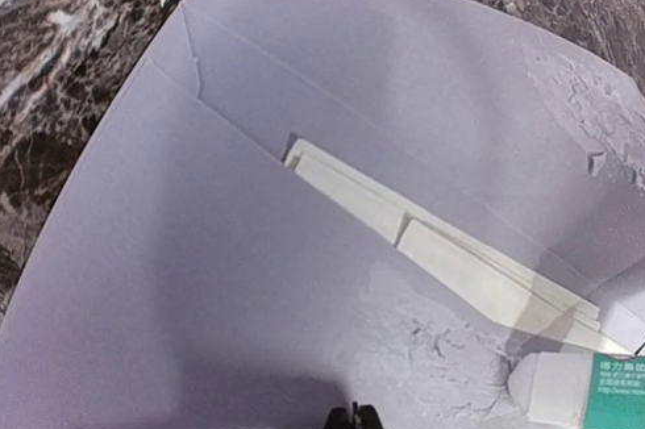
1. To fix the centring error on the white-and-green glue tube, should the camera be rotated left or right?
right
2. If a gradient fades the image to black at its top edge, which of the grey envelope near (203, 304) or the white-and-green glue tube would be dimmed more?
the grey envelope
3. Moving leftward in the image from the grey envelope, is the gripper heading away from or toward the white-and-green glue tube?
away from
4. Would the test x > width / 2 evaluate to true for the grey envelope?
no
5. Sweeping a ruler's edge bottom-to-top across the picture, which object does it meet first, the grey envelope or the white-and-green glue tube?
the white-and-green glue tube
